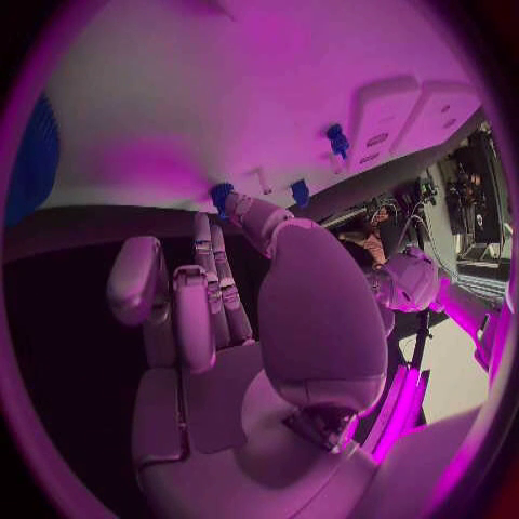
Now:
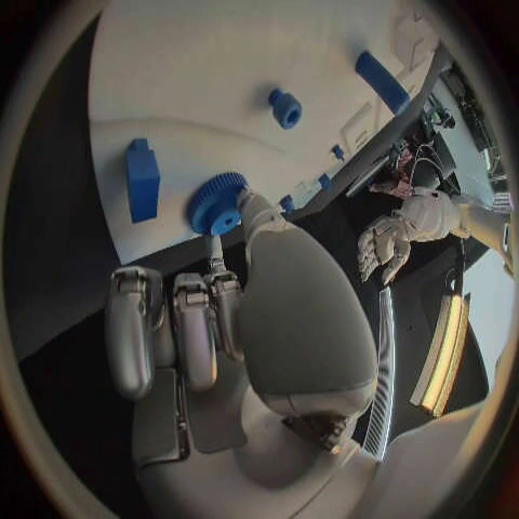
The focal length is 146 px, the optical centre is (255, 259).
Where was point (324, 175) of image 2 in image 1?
[302, 183]
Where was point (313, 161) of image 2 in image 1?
[287, 125]
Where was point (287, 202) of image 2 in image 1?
[222, 196]
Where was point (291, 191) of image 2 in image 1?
[236, 180]
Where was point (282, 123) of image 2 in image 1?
moved
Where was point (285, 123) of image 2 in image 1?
moved
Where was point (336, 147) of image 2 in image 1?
[338, 129]
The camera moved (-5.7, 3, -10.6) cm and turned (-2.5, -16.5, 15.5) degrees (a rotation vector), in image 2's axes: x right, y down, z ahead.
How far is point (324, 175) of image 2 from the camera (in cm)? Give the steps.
Match in image 1: (302, 183)
Lens distortion: too large to triangulate
Depth: about 24.6 cm
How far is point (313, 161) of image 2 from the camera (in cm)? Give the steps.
Match in image 1: (287, 125)
Lens distortion: too large to triangulate
Depth: about 17.3 cm
